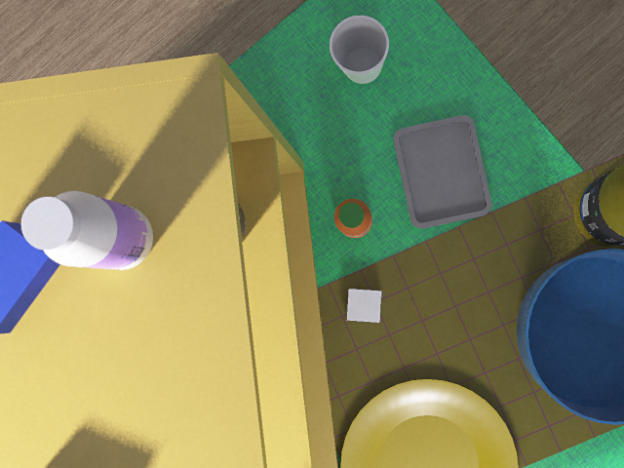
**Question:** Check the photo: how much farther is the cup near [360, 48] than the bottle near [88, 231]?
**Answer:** 0.69 m.

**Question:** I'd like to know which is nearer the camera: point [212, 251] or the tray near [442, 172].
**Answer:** Point [212, 251].

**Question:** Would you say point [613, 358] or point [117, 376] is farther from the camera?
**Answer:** Point [613, 358].

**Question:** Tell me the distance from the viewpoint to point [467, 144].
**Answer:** 1.22 m.

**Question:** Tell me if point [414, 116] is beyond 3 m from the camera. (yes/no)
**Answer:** No.

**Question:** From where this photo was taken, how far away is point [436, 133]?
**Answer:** 1.22 m.

